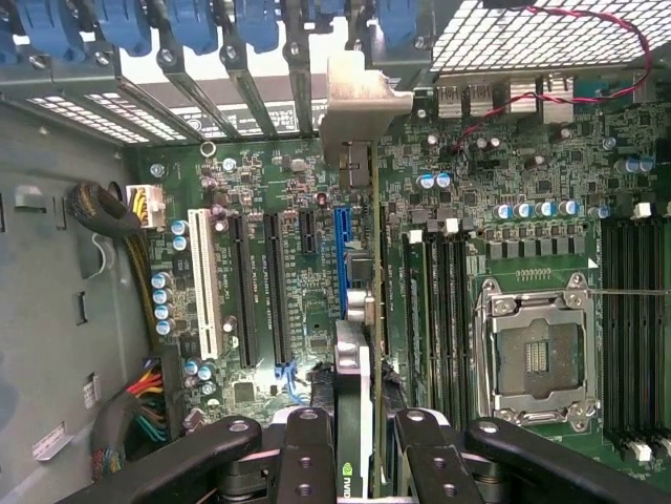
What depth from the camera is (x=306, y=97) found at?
0.172 metres

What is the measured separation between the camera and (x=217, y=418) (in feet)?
0.824

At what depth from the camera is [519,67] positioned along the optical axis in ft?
0.676

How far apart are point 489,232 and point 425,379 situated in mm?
98

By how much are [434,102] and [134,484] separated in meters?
0.221

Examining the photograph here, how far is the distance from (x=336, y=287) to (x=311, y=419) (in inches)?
5.75

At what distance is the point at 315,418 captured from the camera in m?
0.105

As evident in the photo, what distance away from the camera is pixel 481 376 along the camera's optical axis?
0.833 feet

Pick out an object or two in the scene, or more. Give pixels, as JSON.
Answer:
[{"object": "silvery metal end bracket", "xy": [362, 100]}]

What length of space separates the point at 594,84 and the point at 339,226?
0.168 meters

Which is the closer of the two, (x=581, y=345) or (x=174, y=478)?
(x=174, y=478)

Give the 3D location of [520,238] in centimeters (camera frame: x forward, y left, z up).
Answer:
(25.0, -11.3, 1.1)

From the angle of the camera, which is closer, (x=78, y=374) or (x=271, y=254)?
(x=78, y=374)

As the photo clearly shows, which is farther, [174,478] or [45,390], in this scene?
[45,390]

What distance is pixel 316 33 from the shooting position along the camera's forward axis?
132 millimetres

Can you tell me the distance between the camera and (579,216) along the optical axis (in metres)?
0.251

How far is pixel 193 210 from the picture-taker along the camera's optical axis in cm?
22.8

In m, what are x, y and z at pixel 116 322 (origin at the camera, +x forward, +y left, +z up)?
(0.215, 0.114, -0.035)
